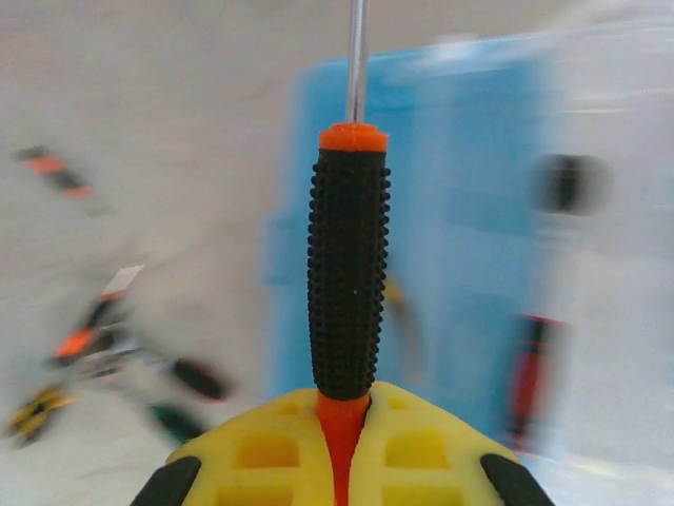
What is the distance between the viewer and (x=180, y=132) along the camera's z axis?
1.332ft

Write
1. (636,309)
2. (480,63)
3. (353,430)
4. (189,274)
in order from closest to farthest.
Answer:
(353,430) → (480,63) → (636,309) → (189,274)

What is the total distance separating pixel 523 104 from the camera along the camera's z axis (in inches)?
11.73

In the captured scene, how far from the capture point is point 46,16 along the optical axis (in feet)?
1.654

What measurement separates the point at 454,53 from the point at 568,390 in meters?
0.221

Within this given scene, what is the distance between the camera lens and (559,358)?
0.270m

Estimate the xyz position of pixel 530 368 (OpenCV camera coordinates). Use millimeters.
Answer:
(94, 54, 194)

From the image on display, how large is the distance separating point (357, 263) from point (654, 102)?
30.8 cm

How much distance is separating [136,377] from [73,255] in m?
0.153

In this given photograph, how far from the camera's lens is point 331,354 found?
0.073 meters

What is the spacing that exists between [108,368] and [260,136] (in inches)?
10.39

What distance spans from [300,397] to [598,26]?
0.341 m

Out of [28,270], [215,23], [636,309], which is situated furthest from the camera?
[28,270]

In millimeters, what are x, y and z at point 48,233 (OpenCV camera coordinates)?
(-310, -23, 450)

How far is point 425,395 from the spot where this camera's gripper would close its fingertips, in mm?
220

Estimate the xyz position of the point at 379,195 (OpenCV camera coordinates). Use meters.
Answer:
(0.008, -0.010, 0.069)

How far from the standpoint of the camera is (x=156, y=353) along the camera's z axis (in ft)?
1.243

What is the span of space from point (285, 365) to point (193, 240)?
0.489 ft

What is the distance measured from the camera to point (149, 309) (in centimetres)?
38.9

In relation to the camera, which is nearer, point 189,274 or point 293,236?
point 293,236

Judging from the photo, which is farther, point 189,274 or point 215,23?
point 215,23

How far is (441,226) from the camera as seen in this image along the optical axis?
30.5cm

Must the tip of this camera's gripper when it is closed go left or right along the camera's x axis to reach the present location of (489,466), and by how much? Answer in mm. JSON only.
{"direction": "right", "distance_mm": 21}

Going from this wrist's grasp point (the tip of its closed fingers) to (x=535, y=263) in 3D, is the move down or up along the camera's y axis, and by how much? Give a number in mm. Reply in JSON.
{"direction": "up", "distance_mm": 29}

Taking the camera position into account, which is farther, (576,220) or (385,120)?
(385,120)

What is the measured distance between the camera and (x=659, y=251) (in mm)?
259

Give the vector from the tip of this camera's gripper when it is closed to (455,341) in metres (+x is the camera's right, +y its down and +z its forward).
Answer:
(0.085, 0.026, 0.198)
